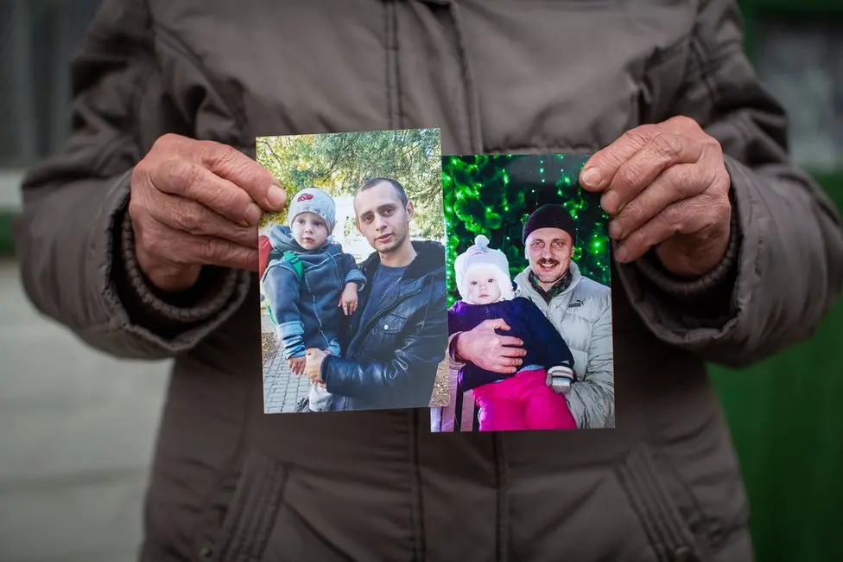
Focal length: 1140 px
Query: Straight-line distance, the jacket sleeve cuff @ column 694, row 296 to the surface at column 386, row 239? No need to be exact.
Result: My estimate is 19 centimetres.
Query: Depth of the ribbed knit cuff @ column 167, row 303 from the viewer? No need to be exact.
Result: The depth is 67 centimetres.
Query: how far apart the printed photograph @ column 354, row 274 and the surface at column 432, row 253
No need to be exact.
Result: Just about 4 centimetres.
